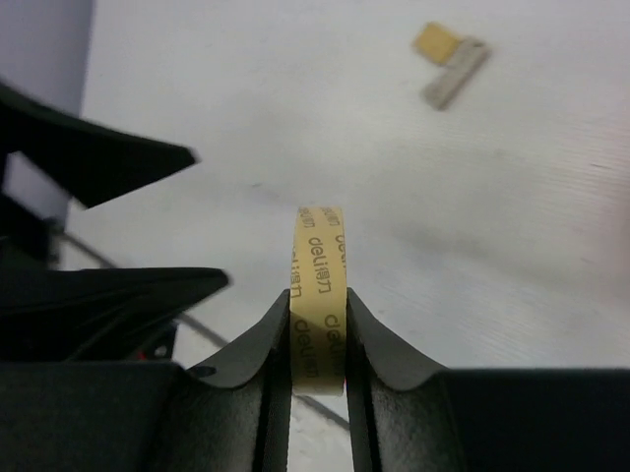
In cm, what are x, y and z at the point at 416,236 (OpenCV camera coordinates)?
(7.8, -0.5, 32.3)

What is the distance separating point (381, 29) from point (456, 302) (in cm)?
24.1

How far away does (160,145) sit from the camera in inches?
9.10

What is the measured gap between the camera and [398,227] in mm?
332

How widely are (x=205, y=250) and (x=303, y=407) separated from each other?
0.210 meters

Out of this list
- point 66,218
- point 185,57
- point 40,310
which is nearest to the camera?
point 40,310

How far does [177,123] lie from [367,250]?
0.986ft

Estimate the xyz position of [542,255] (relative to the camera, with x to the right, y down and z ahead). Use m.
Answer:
(0.157, 0.009, 0.275)

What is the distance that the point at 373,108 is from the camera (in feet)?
1.118

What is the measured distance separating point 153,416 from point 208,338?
0.457 meters

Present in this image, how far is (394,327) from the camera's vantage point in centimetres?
33.6

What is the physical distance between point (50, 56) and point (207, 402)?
785mm

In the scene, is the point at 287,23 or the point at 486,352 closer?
the point at 486,352

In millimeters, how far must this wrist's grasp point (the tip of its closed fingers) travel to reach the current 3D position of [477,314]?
197

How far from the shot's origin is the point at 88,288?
154mm

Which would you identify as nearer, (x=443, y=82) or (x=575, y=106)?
(x=575, y=106)

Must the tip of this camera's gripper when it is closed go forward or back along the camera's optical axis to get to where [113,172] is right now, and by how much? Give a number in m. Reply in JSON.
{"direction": "forward", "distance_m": 0.079}

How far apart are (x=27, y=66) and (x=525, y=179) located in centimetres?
72.1

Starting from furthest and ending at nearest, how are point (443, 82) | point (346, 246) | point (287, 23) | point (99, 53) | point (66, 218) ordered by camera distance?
point (66, 218) → point (99, 53) → point (287, 23) → point (346, 246) → point (443, 82)

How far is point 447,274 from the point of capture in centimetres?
31.1

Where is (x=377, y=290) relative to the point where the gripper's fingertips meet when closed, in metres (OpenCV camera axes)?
(0.050, 0.025, 0.194)

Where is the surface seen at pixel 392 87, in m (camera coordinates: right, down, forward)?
(0.060, -0.133, 0.331)

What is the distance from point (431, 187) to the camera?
0.316 metres

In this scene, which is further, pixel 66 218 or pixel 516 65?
pixel 66 218

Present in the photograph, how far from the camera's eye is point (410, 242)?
326 millimetres

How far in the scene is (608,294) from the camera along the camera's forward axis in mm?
255

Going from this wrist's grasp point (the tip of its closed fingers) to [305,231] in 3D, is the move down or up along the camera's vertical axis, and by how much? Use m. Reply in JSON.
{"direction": "up", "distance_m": 0.022}
